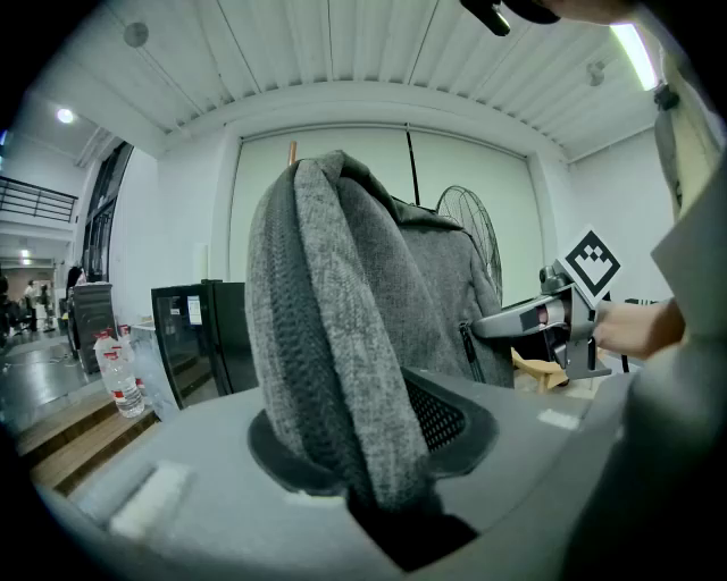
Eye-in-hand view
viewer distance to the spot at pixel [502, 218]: 148 centimeters
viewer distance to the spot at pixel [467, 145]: 143 centimeters
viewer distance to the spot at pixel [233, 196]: 131 centimeters
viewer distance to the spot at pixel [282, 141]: 131 centimeters
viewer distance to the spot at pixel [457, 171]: 144 centimeters
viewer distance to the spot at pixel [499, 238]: 149 centimeters
